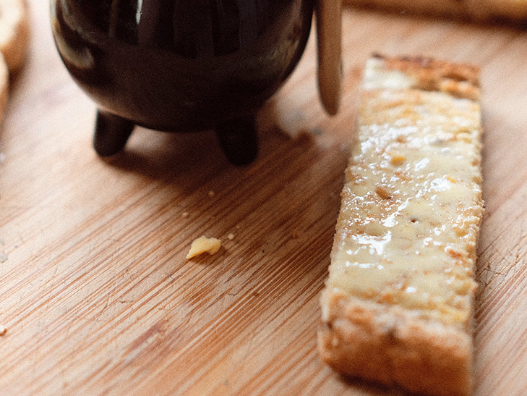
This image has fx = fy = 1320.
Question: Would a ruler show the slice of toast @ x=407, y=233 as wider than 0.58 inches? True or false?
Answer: True.

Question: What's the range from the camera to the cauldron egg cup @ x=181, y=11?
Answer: 10.4 inches.

